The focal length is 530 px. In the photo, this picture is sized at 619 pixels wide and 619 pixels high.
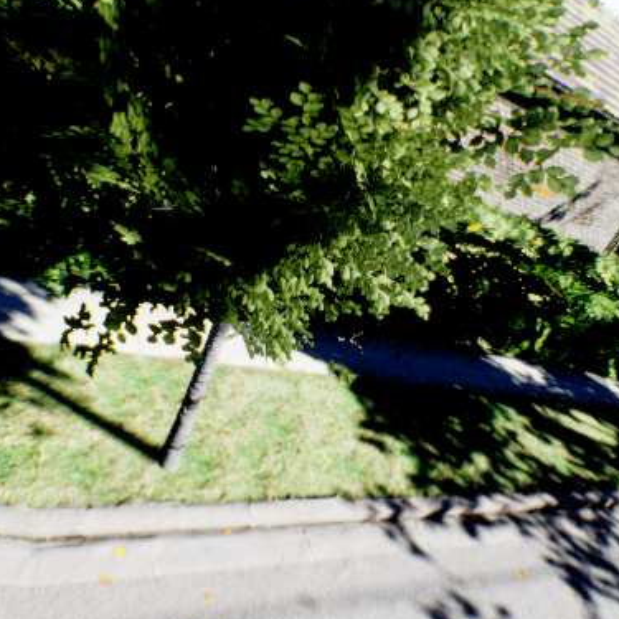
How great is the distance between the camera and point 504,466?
6796mm

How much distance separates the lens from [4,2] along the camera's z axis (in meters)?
2.15

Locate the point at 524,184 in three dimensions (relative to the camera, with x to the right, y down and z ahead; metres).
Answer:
(1.24, -0.72, 2.96)

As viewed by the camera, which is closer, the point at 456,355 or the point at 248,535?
the point at 248,535

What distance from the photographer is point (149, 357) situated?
230 inches

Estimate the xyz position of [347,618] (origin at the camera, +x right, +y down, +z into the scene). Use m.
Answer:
(0.32, 2.48, 4.29)

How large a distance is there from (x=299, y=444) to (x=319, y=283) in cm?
310

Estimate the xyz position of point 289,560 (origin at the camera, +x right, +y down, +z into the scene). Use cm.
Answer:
(-15, 212, 454)

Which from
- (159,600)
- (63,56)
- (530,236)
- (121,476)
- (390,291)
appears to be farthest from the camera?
(530,236)

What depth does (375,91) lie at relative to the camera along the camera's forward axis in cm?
232

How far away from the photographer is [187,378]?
5.79 metres

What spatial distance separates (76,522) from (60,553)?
216mm

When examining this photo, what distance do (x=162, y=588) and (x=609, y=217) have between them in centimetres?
1467

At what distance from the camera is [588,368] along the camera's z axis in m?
11.3

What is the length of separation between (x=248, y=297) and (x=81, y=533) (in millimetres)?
2426

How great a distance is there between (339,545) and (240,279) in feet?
10.2

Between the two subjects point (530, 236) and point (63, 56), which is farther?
point (530, 236)

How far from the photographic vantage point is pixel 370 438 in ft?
20.3

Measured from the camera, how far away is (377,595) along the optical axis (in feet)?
15.0

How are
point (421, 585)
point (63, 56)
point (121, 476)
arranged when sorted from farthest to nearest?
point (63, 56), point (421, 585), point (121, 476)

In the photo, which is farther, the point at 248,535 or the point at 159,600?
the point at 248,535

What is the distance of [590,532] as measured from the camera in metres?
6.53

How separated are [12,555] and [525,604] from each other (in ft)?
14.8
